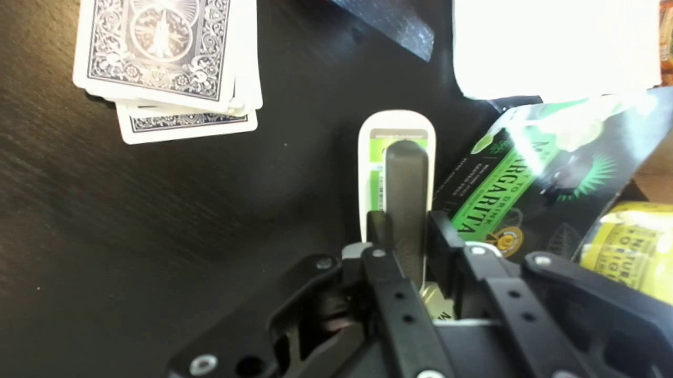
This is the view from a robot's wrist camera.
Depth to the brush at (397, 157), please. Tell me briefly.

The distance from the camera to the brush at (397, 157) is 15.9cm.

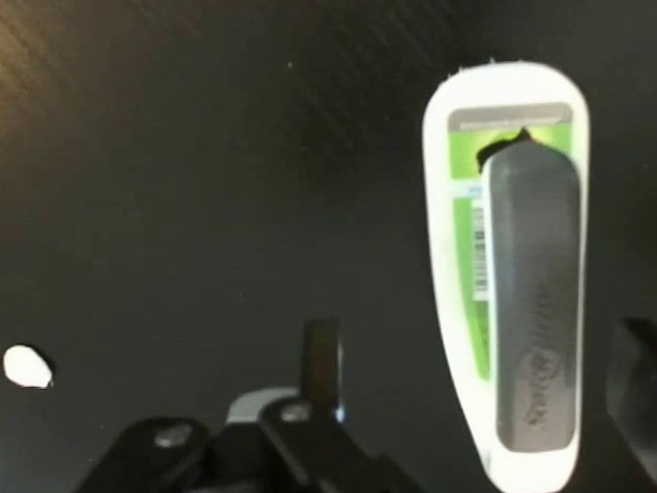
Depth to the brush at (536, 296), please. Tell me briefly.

The distance from the camera to the brush at (536, 296) is 15.9cm.

